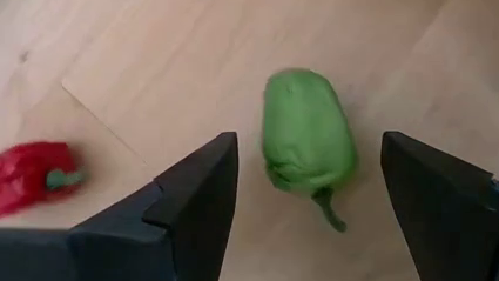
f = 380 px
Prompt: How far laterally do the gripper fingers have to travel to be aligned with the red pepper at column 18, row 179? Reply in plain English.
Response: In the left-right direction, the red pepper at column 18, row 179 is displaced from the claw by 9.0cm to the left.

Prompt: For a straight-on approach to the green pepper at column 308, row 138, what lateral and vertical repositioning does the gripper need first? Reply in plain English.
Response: Pointing the fingers straight at the green pepper at column 308, row 138 calls for a shift of 0.1cm to the left and 0.8cm up.

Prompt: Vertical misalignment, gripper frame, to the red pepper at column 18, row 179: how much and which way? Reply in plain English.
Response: Seen from the wrist camera, the red pepper at column 18, row 179 sits off the gripper axis vertically, at 1.1cm down.

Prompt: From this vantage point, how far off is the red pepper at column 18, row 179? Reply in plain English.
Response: Along the camera's viewing axis, the red pepper at column 18, row 179 is 11.7cm out.

